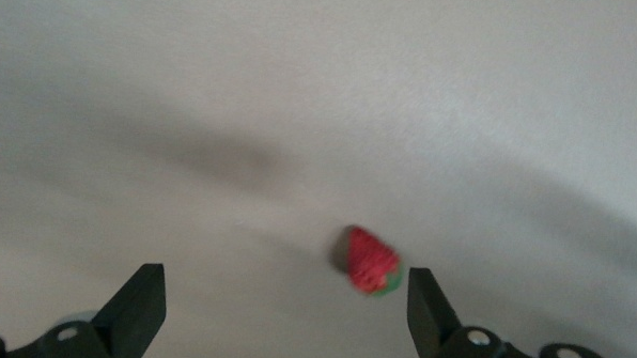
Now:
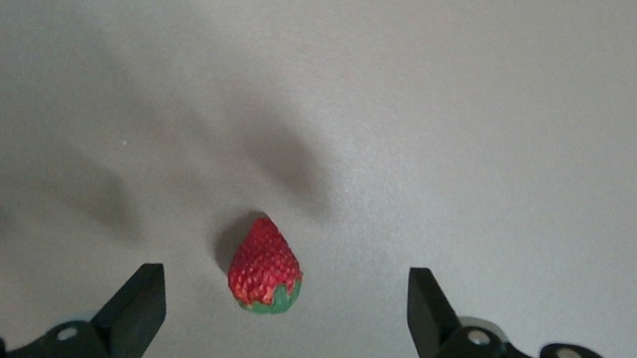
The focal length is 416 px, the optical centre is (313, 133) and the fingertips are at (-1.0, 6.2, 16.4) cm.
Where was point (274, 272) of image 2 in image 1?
[379, 265]
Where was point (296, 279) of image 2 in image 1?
[396, 262]
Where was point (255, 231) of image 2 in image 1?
[354, 241]
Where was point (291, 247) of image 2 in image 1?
[382, 243]
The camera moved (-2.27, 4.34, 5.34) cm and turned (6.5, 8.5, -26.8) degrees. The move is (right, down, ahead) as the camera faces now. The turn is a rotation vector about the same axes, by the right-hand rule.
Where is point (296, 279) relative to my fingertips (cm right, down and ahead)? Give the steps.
Same point in image 1: (396, 262)
Lens distortion: small
Without the rotation = (396, 262) rotated by (-6.5, -8.5, 26.8) degrees = (257, 324)
Disparity in y = 324 − 279 = 45 px
Pixels from centre = 324 − 133 = 191 px
Depth = (focal length × move down − pixels from centre × move ahead) / disparity = (416 × 4.34 − 191 × 5.34) / 45 = (1805.44 − 1019.94) / 45 = 785.5 / 45 = 17.5 cm
Right of the camera = (x − centre x) × depth / focal length = (296 − 313) × 17.5 / 416 = -0.7 cm
Down from the camera = (y − centre y) × depth / focal length = (279 − 133) × 17.5 / 416 = 6.1 cm
Offset = (right, down, depth) − fingertips = (-0.7, 6.1, 17.5) − (-1.0, 6.2, 16.4) = (0.3, -0.1, 1.1) cm
Would the fingertips close on that exact spot? maybe
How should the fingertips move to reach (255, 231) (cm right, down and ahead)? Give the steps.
Same point in image 1: (354, 241)
Lens distortion: small
Without the rotation = (354, 241) rotated by (-6.5, -8.5, 26.8) degrees = (228, 285)
Disparity in y = 285 − 231 = 54 px
Pixels from centre = 285 − 133 = 152 px
Depth = (focal length × move down − pixels from centre × move ahead) / disparity = (416 × 4.34 − 152 × 5.34) / 54 = (1805.44 − 811.68) / 54 = 993.76 / 54 = 18.4 cm
Right of the camera = (x − centre x) × depth / focal length = (255 − 313) × 18.4 / 416 = -2.6 cm
Down from the camera = (y − centre y) × depth / focal length = (231 − 133) × 18.4 / 416 = 4.3 cm
Offset = (right, down, depth) − fingertips = (-2.6, 4.3, 18.4) − (-1.0, 6.2, 16.4) = (-1.6, -1.9, 2.0) cm
Would the fingertips close on that exact spot? no
